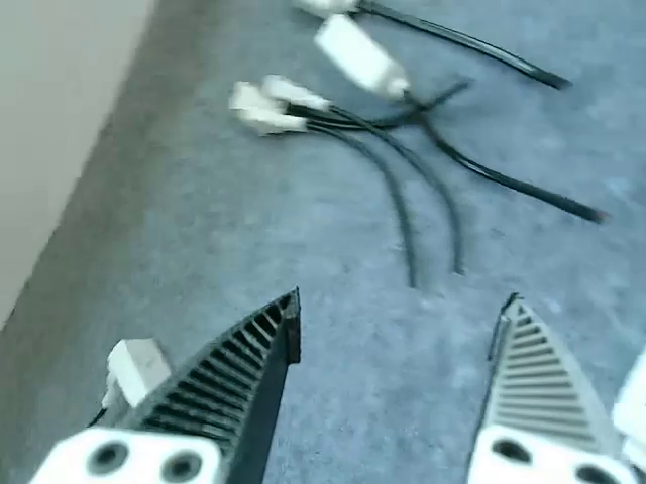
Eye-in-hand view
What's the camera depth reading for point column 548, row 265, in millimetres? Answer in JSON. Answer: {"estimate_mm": 196}
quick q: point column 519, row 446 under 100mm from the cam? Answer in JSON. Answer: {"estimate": true}
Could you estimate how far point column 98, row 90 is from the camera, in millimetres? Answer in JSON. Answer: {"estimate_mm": 410}
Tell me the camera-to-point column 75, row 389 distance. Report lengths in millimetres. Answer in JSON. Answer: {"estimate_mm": 390}
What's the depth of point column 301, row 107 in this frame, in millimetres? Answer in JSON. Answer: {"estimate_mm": 279}
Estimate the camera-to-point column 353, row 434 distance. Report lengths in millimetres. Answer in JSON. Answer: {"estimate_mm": 237}
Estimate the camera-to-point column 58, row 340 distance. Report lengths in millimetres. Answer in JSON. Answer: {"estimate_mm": 416}
